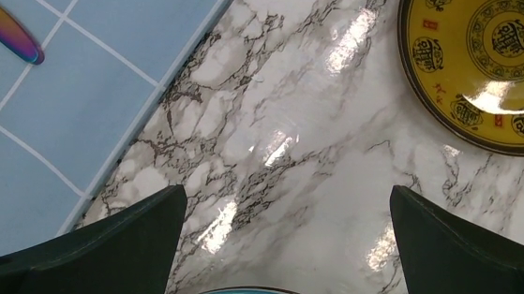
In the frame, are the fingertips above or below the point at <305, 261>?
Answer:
above
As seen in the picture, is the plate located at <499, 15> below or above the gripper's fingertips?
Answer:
above
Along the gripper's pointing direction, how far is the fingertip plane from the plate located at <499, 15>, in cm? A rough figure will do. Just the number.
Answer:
13
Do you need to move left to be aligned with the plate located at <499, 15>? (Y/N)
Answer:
N
